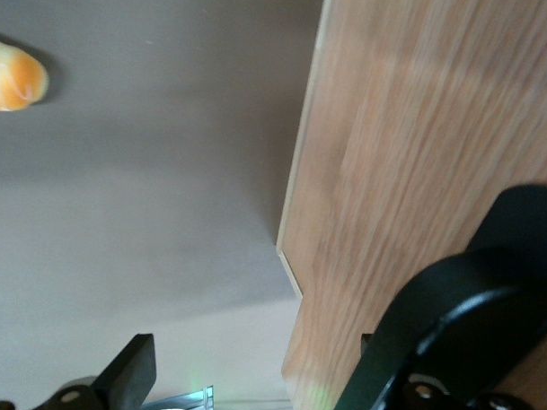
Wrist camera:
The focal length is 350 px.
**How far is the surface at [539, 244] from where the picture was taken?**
The depth is 97 mm.

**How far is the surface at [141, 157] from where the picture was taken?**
The depth is 317 mm.

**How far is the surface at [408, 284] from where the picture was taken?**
The depth is 117 mm.

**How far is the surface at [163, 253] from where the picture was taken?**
The depth is 390 mm.

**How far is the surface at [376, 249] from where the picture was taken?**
The depth is 169 mm.

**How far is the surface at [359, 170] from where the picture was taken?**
The depth is 186 mm.

